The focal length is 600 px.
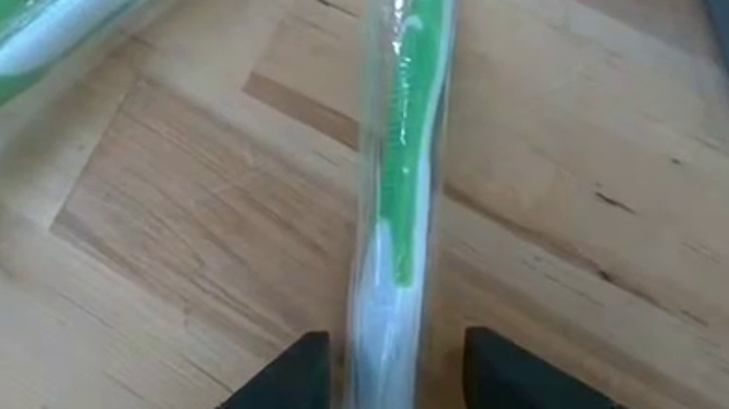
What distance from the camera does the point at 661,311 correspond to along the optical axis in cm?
10.3

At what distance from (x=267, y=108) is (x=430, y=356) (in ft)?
0.18

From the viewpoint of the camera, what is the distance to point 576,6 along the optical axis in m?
0.11

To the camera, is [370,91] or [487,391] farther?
[370,91]

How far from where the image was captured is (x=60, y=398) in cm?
10.8

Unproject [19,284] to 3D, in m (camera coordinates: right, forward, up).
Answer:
(-0.067, 0.113, -0.015)

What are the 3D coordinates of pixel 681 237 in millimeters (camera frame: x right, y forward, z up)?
(55, 105, -6)

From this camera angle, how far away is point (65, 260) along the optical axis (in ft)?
0.37

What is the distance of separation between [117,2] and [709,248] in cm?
11.8

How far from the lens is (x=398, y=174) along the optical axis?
0.10m

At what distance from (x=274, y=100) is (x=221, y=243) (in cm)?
2.9

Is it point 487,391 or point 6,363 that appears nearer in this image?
point 487,391

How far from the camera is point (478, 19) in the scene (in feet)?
0.38

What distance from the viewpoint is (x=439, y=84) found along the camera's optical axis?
108 millimetres

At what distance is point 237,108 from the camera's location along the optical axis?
0.12 m

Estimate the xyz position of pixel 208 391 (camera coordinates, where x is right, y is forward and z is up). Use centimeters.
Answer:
(-2.9, 10.7, -3.4)

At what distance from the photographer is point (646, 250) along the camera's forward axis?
0.345 feet

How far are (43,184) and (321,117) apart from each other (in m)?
0.06

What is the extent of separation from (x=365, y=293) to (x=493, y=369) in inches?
1.03
